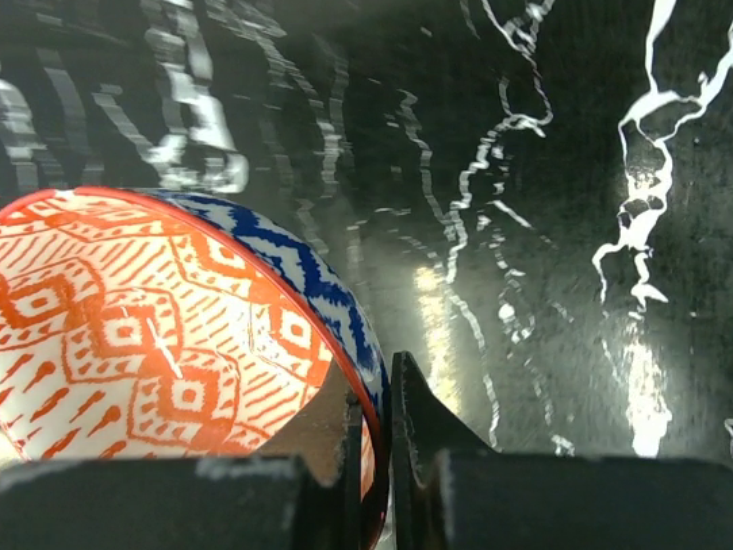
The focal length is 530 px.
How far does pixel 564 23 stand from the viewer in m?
0.19

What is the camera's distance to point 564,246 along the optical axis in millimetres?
214

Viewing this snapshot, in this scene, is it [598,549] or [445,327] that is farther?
[445,327]

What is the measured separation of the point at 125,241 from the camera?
0.14 metres

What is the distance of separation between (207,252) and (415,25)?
0.13 meters

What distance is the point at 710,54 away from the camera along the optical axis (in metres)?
0.17

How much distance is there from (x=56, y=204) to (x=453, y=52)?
151mm

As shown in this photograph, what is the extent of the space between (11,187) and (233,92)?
18.0 centimetres

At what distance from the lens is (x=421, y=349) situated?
0.26 metres

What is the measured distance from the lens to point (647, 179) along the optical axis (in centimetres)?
19.4

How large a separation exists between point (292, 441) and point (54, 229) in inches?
3.50

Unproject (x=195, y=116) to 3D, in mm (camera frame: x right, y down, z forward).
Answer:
(-83, -77, 263)

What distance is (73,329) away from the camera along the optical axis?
0.502 ft

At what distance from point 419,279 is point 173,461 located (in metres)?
0.21

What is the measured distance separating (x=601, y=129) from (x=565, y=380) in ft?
0.36

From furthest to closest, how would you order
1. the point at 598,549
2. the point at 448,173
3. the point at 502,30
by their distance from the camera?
the point at 448,173 > the point at 502,30 > the point at 598,549

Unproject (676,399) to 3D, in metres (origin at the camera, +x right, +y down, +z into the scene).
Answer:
(0.131, 0.052, 0.216)

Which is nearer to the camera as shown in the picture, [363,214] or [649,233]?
[649,233]

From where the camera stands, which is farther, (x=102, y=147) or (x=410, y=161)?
(x=102, y=147)

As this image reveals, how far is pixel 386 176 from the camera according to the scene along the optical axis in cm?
23.4

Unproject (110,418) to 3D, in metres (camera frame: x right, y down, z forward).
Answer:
(-0.076, 0.043, 0.158)

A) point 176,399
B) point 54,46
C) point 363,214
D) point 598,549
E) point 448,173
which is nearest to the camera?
point 598,549

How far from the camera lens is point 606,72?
188mm
